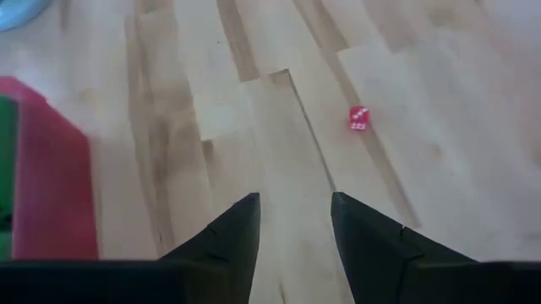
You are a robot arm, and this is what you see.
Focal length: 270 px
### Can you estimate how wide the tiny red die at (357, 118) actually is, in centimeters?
About 1.5 cm.

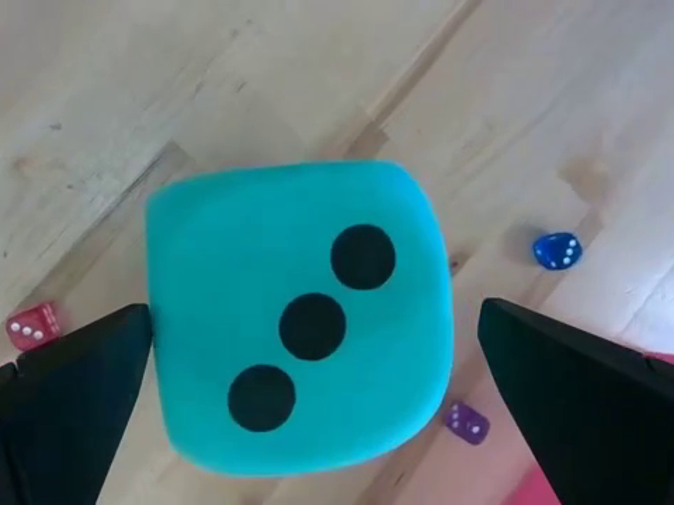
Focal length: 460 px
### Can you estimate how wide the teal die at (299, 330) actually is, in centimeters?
About 7.4 cm.

